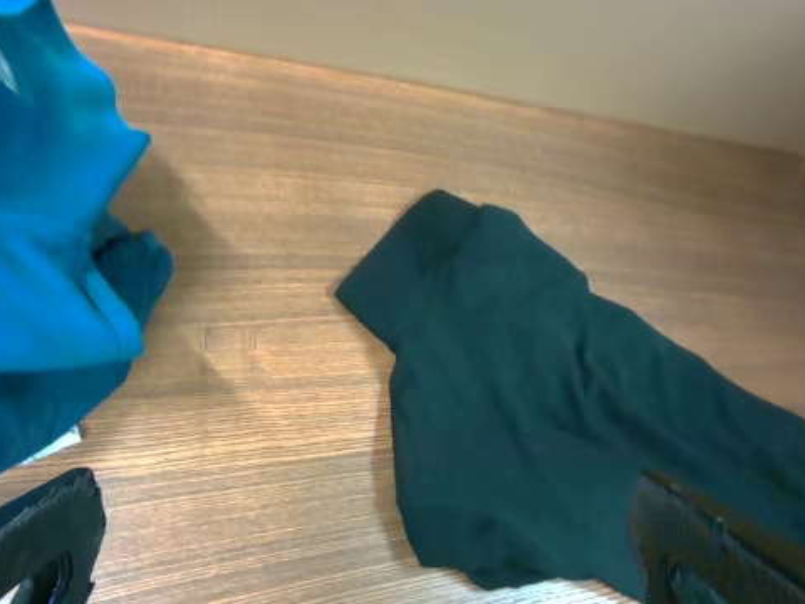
sideways alignment to the cloth at (554, 400) (mm): right by 163
the cloth at (554, 400) distance from lens (mm): 481
